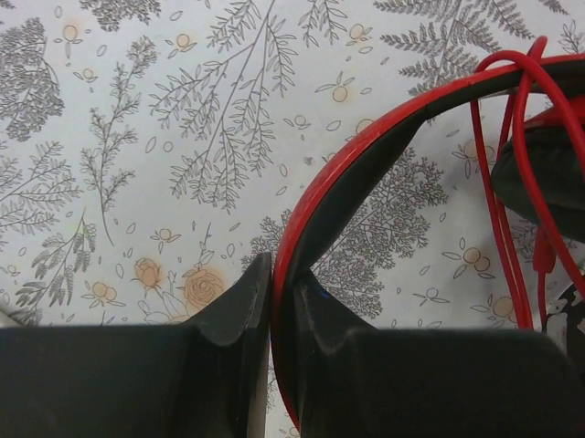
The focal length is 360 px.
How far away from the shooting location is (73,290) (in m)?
0.246

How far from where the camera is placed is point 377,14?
0.630ft

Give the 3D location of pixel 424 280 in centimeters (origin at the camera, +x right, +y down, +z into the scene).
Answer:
(8.3, 3.5, 21.3)

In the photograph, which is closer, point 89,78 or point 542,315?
point 542,315

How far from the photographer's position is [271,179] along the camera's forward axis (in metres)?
0.215

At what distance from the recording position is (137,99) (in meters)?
0.217

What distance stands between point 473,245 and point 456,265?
15 millimetres

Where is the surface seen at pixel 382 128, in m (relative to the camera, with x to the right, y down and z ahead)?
(0.030, -0.029, 0.112)

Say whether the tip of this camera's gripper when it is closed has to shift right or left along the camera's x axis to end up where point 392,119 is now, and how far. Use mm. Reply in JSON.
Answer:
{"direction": "right", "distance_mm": 35}

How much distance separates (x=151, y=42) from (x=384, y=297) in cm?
20.7

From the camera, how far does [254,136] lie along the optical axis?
8.34 inches

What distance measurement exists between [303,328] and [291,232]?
0.040 metres

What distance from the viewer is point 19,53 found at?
22.2cm

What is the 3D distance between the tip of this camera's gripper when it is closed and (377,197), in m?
0.087

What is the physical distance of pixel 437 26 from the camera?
0.189 m

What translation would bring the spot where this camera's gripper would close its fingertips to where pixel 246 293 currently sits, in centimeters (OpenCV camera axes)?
(-1.0, 0.2, -4.8)

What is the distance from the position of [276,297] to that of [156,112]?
157mm

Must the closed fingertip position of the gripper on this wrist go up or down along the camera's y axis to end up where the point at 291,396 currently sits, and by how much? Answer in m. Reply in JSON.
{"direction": "down", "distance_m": 0.038}

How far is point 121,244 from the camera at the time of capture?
235 millimetres

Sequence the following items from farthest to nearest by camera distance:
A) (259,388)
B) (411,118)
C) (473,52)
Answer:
(473,52) > (411,118) > (259,388)

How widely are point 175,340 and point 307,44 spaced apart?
0.200 meters

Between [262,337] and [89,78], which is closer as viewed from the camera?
[262,337]

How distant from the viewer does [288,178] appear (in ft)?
0.700

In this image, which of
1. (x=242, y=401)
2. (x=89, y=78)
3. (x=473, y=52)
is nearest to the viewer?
(x=242, y=401)

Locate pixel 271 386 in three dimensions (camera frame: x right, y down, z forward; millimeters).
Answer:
(-10, 110, 238)

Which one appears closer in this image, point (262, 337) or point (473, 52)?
point (262, 337)

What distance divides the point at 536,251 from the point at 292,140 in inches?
5.55
